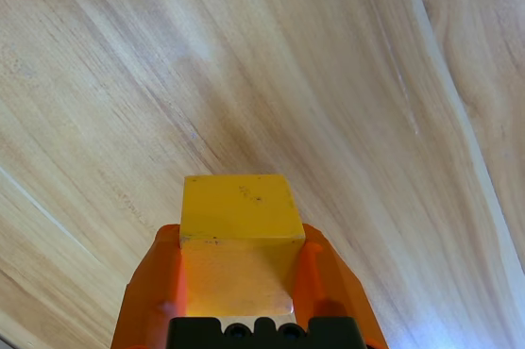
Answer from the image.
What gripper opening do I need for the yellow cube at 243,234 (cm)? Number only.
4.0

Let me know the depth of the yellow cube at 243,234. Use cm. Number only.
12.0

